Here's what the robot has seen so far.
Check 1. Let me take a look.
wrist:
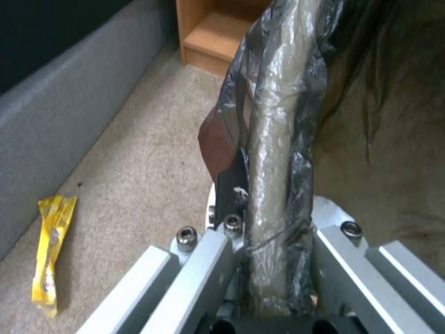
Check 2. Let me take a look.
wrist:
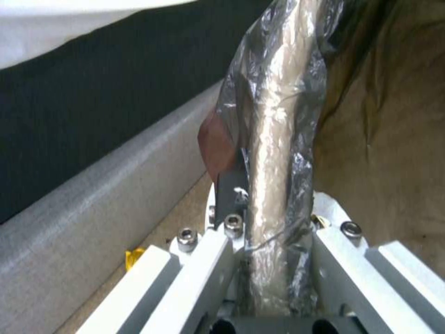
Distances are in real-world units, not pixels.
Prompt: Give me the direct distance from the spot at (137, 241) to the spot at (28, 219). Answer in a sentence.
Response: distance from the spot at (137, 241) to the spot at (28, 219) is roughly 184 mm

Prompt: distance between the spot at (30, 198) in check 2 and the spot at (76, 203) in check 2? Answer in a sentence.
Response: Measured point to point, the spot at (30, 198) in check 2 and the spot at (76, 203) in check 2 are 46 mm apart.

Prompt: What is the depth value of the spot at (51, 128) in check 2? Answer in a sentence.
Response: Along the camera's viewing axis, the spot at (51, 128) in check 2 is 247 mm out.

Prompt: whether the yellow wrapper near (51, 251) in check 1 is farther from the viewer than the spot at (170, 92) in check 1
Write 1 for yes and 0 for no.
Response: 0

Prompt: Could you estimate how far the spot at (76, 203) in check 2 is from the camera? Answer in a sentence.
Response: The depth of the spot at (76, 203) in check 2 is 288 mm.

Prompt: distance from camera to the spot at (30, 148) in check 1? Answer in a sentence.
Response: The image puts the spot at (30, 148) in check 1 at a depth of 416 mm.

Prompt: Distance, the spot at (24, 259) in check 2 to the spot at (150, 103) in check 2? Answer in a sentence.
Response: The Euclidean distance from the spot at (24, 259) in check 2 to the spot at (150, 103) in check 2 measures 210 mm.

